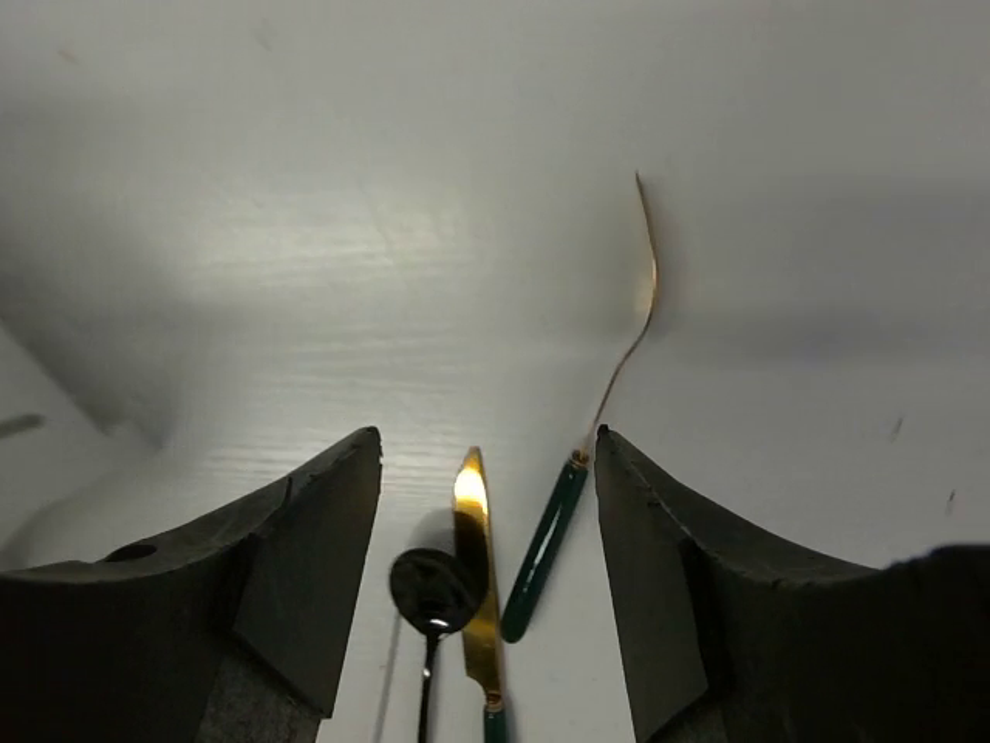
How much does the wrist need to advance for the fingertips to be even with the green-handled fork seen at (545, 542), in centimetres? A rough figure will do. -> around 2 centimetres
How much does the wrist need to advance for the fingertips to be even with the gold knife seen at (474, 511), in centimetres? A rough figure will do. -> around 4 centimetres
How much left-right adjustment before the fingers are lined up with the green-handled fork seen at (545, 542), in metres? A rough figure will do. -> 0.02 metres to the right
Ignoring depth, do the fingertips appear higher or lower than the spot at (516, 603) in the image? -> higher
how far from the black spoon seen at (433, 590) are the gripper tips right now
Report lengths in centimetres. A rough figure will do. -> around 12 centimetres
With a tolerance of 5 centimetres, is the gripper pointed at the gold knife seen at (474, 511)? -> nope
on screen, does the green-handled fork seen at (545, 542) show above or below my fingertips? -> below
